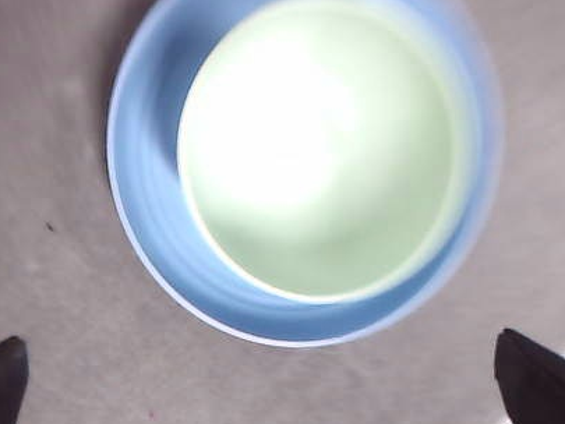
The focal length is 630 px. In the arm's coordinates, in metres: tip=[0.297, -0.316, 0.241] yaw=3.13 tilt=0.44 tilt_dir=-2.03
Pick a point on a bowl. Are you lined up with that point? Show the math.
Bowl: at (320, 141)
Where the gripper would land: (188, 269)
Gap right in the image: about 0.073 m
Gap up in the image: about 0.069 m
Image right, in the arm's axes = (cos(yaw), sin(yaw)) = (cos(3.13), sin(3.13)) = (-1.000, 0.012)
Image up, in the arm's axes = (-sin(yaw), cos(yaw)) = (-0.012, -1.000)
Move = gap right * image right + gap up * image up = 0.073 * (-1.000, 0.012) + 0.069 * (-0.012, -1.000) = (-0.074, -0.068) m
Target = tip + move = (0.297, -0.316) + (-0.074, -0.068) = (0.223, -0.384) m
Length of the move = sqrt((-0.074)^2 + (-0.068)^2) = 0.100 m
Lined up (within 0.02 m)? 0.100 >= 0.02, so no
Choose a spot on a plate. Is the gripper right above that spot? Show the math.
Plate: at (151, 141)
Where the gripper would land: (188, 269)
Gap right in the image: about -0.018 m
Gap up in the image: about 0.067 m
Image right, in the arm's axes = (cos(yaw), sin(yaw)) = (cos(3.13), sin(3.13)) = (-1.000, 0.012)
Image up, in the arm's axes = (-sin(yaw), cos(yaw)) = (-0.012, -1.000)
Move = gap right * image right + gap up * image up = -0.018 * (-1.000, 0.012) + 0.067 * (-0.012, -1.000) = (0.017, -0.067) m
Target = tip + move = (0.297, -0.316) + (0.017, -0.067) = (0.314, -0.383) m
Length of the move = sqrt(0.017^2 + (-0.067)^2) = 0.069 m
Lined up (within 0.02 m)? 0.069 >= 0.02, so no
